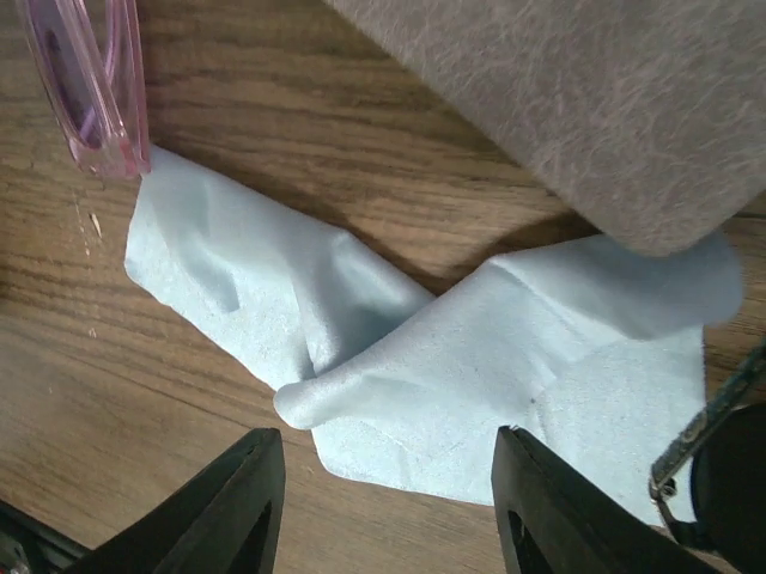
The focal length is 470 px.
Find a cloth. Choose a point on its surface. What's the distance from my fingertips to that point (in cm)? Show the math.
Where the fingertips would meet: pixel (388, 455), depth ≈ 9.5 cm
Cloth: pixel (570, 341), depth ≈ 13.3 cm
Forward = object depth - fingertip depth = 13.3 - 9.5 = 3.8 cm
Right of the fingertips ≈ 5.2 cm
Down from the fingertips ≈ -1.9 cm
Straight-line distance = √(forward² + right² + down²) = √(3.8² + 5.2² + (-1.9)²) = 6.7 cm
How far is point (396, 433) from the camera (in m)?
0.17
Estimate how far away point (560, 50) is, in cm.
8.2
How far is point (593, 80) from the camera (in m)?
0.08
